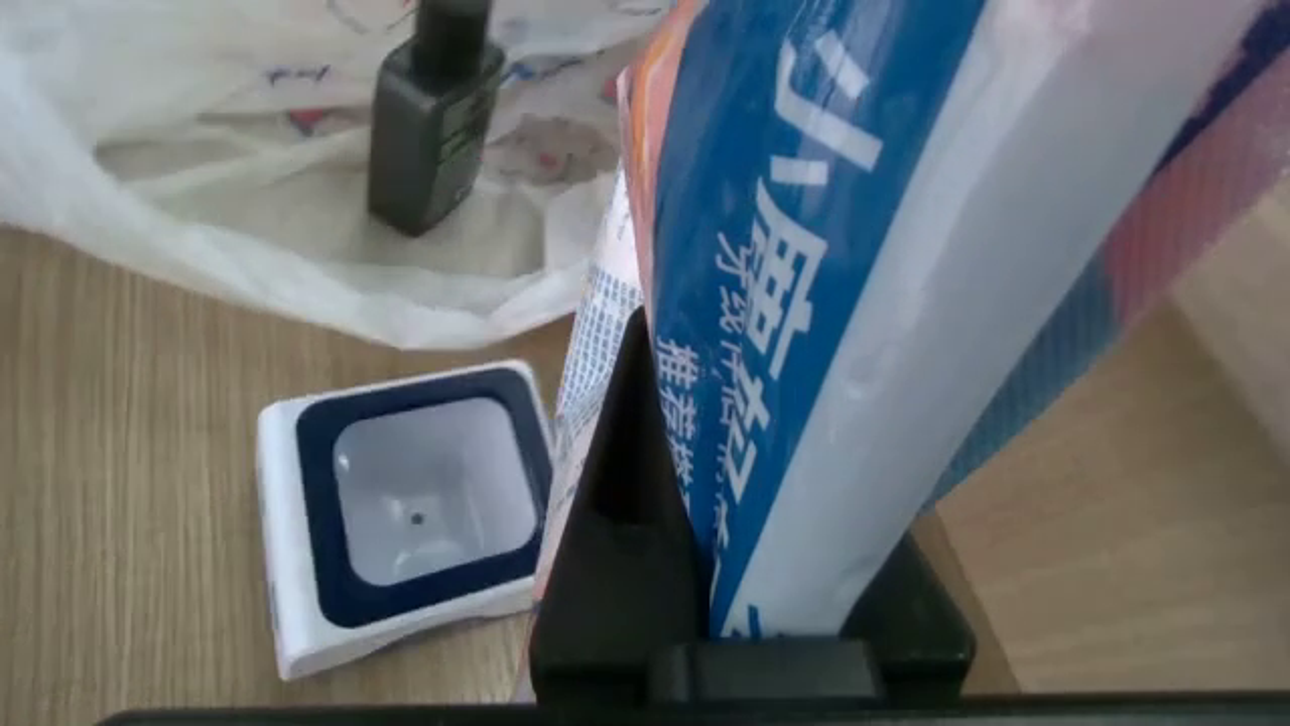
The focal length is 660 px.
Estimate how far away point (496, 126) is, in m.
0.423
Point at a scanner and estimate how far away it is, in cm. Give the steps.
Pixel: (414, 503)
Endpoints: (383, 384), (427, 628)
Size in pixels = sqrt((427 - 383)^2 + (628 - 384)^2) = 248 px
Actual size: about 9.4 cm
Depth = focal length * actual size / size in pixels = 660 * 9.4 / 248 = 25.0 cm
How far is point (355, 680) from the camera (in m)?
0.263
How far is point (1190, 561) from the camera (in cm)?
30.5
